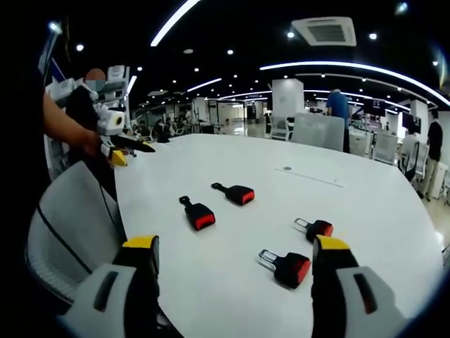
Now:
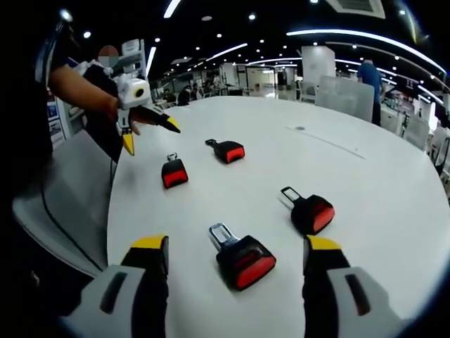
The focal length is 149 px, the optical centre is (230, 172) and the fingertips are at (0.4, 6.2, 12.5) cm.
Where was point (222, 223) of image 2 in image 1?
[266, 249]
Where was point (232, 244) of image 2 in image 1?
[281, 261]
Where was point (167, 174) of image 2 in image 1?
[198, 219]
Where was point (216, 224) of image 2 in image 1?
[262, 251]
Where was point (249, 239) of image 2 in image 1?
[291, 254]
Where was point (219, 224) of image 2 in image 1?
[264, 250]
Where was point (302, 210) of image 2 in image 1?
[315, 231]
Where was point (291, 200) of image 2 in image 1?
[303, 226]
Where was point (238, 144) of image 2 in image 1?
[247, 188]
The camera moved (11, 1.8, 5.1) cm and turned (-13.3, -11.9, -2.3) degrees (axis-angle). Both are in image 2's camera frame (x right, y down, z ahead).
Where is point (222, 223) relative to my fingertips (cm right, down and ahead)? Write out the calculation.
Same point in image 1: (266, 249)
Lens distortion: large, but it has little effect on this depth
With the camera's turn undone = (266, 249) rotated by (13.3, 11.9, 2.3) degrees = (294, 215)
Disparity in x = 294 − 222 = 72 px
Pixels from centre = 294 − 230 = 64 px
Depth = (focal length × move right − pixels from centre × move ahead) ÷ disparity = (149 × 11 − 64 × 5.1) ÷ 72 = (1639 − 326.4) ÷ 72 = 1312.6 ÷ 72 = 18.2 cm
Right of the camera ≈ -1.0 cm
Down from the camera ≈ 6.5 cm
Offset = (right, down, depth) − fingertips = (-1.0, 6.5, 18.2) − (0.4, 6.2, 12.5) = (-1.4, 0.3, 5.7) cm
Is that point where the fingertips would close? no
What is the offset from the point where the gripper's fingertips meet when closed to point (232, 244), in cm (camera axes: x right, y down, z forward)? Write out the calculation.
Same point in image 1: (281, 261)
Lens distortion: too large to triangulate
Depth ≈ 14.4 cm
Right of the camera ≈ 0.2 cm
Down from the camera ≈ 7.6 cm
Offset = (right, down, depth) − fingertips = (0.2, 7.6, 14.4) − (0.4, 6.2, 12.5) = (-0.2, 1.4, 1.9) cm
Is that point where the fingertips would close? no
